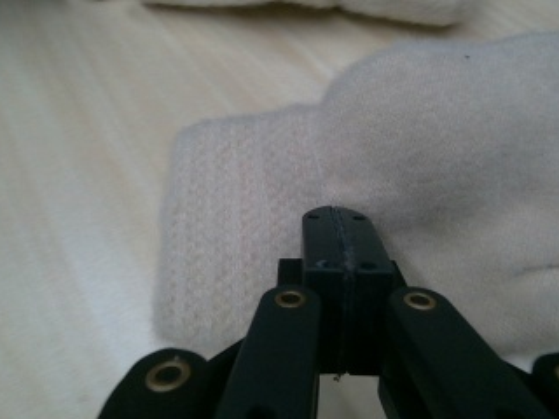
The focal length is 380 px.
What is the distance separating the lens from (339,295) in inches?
2.97

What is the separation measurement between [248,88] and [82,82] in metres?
0.077

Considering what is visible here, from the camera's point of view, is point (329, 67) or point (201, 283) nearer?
point (201, 283)

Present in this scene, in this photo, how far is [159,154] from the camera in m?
0.149

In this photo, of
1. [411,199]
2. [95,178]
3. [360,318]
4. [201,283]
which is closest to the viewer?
[360,318]

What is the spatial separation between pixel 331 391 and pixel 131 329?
0.067 m

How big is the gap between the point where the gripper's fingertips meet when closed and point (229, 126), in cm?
6.3

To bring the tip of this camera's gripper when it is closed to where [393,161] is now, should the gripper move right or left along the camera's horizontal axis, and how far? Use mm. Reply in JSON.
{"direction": "right", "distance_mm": 18}

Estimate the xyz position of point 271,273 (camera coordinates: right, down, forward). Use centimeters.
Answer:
(-0.2, 1.7, 9.9)

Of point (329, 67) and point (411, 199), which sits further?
point (329, 67)

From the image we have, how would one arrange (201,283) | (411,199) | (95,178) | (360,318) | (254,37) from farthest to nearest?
(254,37), (95,178), (201,283), (411,199), (360,318)

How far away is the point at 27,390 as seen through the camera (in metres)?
0.117

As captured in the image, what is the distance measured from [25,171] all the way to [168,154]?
0.194ft

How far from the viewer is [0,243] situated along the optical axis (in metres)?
0.141

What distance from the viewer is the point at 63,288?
130 millimetres

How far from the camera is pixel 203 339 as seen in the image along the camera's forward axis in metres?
0.097

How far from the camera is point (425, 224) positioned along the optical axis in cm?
10.4

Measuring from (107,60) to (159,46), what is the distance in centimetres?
2.5

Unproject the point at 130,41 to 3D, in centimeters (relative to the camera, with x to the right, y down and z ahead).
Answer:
(-7.0, -7.9, 18.0)

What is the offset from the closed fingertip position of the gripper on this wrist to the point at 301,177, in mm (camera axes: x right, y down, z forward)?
(-6, -17, 8)

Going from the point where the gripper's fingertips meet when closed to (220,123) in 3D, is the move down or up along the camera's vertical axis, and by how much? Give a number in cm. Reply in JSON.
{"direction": "up", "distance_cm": 4.1}

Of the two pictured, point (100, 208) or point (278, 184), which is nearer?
point (278, 184)

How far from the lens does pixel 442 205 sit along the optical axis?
0.330ft

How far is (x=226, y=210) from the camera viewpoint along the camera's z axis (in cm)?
13.4

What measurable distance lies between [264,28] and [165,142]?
0.231ft

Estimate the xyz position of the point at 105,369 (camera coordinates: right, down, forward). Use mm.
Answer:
(-52, 48, 116)

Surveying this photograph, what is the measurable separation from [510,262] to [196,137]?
114 millimetres
